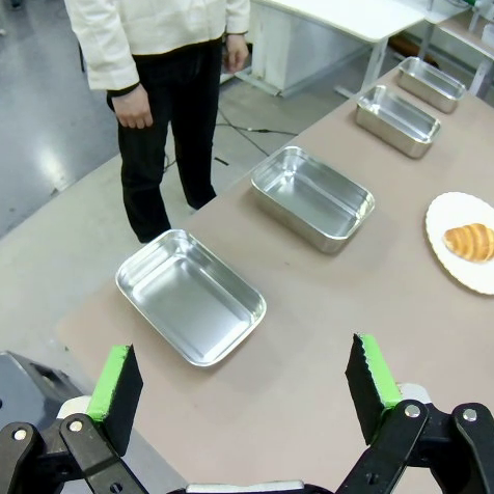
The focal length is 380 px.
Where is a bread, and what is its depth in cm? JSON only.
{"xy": [472, 242], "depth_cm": 54.3}
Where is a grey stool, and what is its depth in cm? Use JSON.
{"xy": [9, 389], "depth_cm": 86.1}
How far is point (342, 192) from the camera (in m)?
0.603
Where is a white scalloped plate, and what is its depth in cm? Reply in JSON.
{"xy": [455, 209], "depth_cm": 61.7}
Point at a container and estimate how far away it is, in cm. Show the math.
Location: (323, 206)
Edges: (262, 162), (356, 229)
Apparent span = √((356 − 262)² + (229 − 162)²) = 115 px
Physical span ≈ 19.1 cm
Distance = focal length × physical span / apparent span = 380 × 19.1 / 115 = 63.1 cm
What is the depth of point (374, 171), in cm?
67.6
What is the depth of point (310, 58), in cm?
218.3
